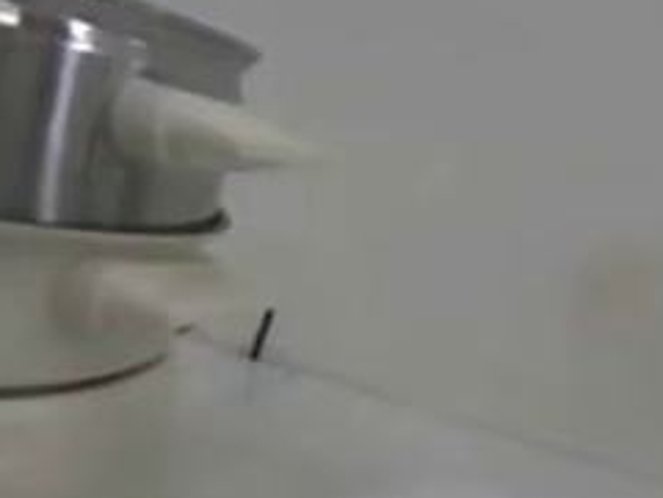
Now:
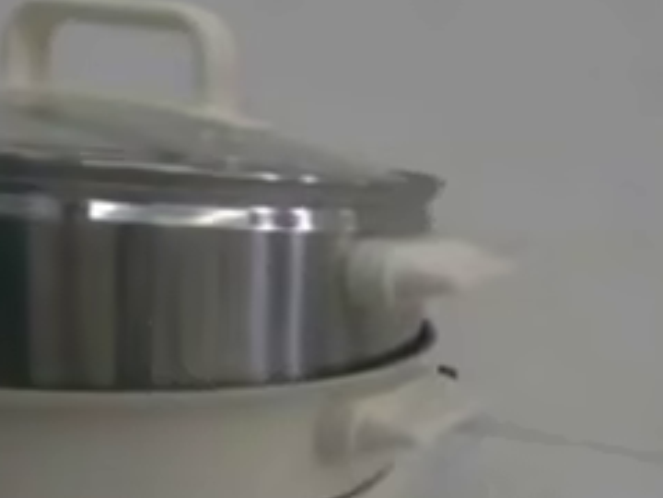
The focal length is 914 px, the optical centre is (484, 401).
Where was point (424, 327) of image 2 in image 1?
[219, 212]
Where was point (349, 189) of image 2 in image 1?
[140, 15]
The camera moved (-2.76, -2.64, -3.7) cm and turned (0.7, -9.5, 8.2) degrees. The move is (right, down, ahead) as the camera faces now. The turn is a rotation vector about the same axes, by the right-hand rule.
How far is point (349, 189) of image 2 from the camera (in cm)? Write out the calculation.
In image 1: (140, 15)
Lens distortion: small
Without the rotation = (140, 15) rotated by (-0.7, 9.5, -8.2) degrees = (258, 87)
Disparity in y = 87 - 189 = -102 px
Pixels from centre = 87 - 401 = -314 px
Depth = (focal length * move down - pixels from centre * move ahead) / disparity = (914 * (-2.64) - (-314) * (-3.7)) / (-102) = (-2412.96 - 1161.8) / (-102) = -3574.76 / (-102) = 35.0 cm
